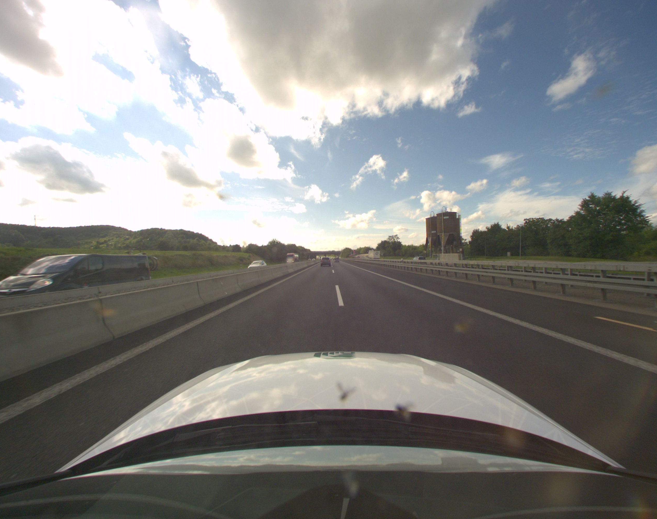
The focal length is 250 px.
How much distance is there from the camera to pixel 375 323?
18.8 feet

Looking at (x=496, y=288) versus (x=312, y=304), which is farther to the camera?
(x=496, y=288)

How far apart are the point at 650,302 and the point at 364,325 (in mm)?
9226

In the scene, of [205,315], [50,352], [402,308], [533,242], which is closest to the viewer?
[50,352]

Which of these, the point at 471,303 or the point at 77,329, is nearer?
the point at 77,329

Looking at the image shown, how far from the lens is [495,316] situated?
241 inches

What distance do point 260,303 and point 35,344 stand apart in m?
5.31

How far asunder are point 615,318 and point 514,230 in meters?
82.6

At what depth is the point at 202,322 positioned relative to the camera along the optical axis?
621cm

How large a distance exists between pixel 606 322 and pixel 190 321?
9517mm

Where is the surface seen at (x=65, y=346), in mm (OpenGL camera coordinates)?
(-4227, -1377, -4110)

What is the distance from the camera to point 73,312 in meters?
4.40

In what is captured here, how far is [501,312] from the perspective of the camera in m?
6.62

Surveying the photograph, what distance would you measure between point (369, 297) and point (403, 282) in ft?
20.2

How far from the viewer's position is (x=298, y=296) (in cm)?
992

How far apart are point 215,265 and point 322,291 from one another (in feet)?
154

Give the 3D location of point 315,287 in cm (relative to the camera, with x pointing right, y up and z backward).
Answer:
(-66, -143, -1297)

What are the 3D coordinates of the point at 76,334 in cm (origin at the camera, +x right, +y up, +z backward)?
(-430, -126, -436)

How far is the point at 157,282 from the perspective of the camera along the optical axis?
10.2 meters

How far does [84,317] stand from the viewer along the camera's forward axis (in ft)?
15.0

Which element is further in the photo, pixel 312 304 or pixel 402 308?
pixel 312 304

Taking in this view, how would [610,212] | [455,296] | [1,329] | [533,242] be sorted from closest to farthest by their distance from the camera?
[1,329]
[455,296]
[610,212]
[533,242]

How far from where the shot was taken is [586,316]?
6.04 meters
